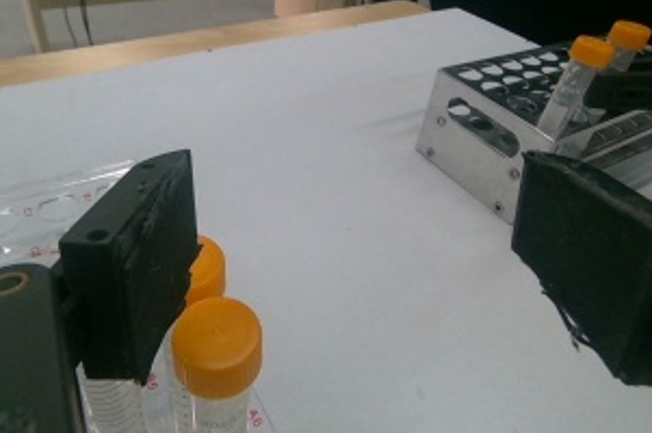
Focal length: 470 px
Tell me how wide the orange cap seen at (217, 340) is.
2.0 centimetres
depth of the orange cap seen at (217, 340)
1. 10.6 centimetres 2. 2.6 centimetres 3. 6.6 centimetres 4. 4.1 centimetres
1
